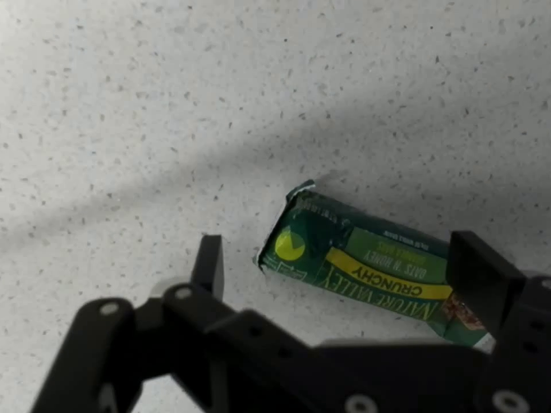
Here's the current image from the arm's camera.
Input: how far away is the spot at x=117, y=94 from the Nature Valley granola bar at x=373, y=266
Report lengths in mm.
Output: 141 mm
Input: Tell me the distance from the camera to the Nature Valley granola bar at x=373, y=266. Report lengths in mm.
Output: 197 mm
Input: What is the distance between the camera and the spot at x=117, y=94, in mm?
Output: 185 mm
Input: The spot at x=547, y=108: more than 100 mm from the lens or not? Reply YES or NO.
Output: YES
